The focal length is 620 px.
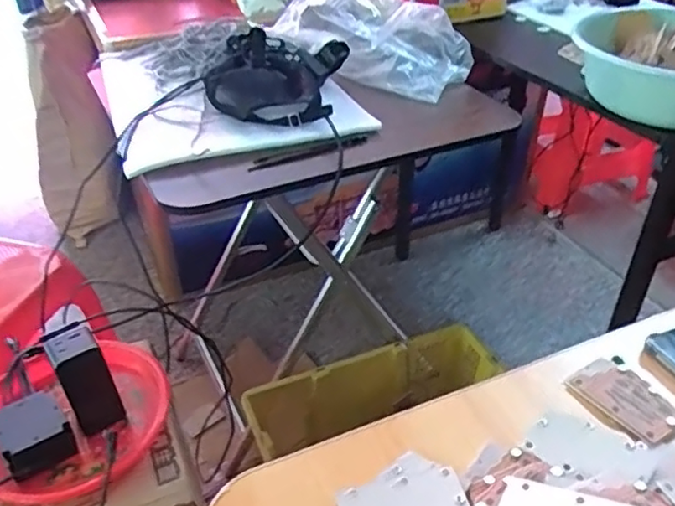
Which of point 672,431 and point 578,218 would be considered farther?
point 578,218

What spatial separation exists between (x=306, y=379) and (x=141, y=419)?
38.3 cm

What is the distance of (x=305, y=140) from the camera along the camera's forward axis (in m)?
0.916

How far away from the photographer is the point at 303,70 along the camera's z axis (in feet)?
3.229

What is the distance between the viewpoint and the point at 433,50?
1102 mm

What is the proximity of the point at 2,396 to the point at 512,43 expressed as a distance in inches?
42.23

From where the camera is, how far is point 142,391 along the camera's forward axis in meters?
0.836

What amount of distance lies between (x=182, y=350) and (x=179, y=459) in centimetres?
79.6

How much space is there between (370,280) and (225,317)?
425 mm

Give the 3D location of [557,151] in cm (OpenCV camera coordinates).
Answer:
(66.1, -30.7, 186.9)

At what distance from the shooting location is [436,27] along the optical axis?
1071mm

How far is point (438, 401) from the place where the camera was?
1.674 feet

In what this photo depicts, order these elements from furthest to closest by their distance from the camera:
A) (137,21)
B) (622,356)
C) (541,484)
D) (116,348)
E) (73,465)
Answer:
(137,21) → (116,348) → (73,465) → (622,356) → (541,484)

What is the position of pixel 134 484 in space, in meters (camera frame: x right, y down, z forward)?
(-0.237, 0.271, 0.725)

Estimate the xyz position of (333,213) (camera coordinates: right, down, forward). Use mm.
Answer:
(-12, -109, 1704)

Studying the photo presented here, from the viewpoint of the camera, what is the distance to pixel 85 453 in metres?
0.756

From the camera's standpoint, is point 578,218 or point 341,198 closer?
point 341,198

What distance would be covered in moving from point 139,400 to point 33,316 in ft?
1.082

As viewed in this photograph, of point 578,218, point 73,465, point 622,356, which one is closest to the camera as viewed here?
point 622,356

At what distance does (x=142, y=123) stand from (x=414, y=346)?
2.142ft

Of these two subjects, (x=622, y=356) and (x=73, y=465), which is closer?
(x=622, y=356)

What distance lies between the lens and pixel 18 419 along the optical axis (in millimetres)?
738

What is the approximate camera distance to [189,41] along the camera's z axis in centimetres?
114.7
